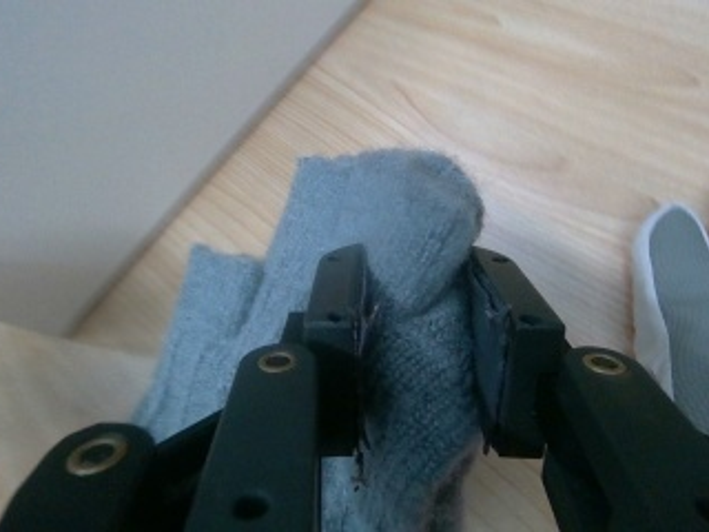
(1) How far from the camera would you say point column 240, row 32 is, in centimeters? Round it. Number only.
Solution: 23
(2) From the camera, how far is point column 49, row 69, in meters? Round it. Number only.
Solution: 0.18
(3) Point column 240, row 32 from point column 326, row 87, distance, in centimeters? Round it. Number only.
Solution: 5
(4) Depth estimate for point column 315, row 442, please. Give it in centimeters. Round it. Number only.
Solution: 6
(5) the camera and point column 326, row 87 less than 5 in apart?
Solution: no
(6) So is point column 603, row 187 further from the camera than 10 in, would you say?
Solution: no
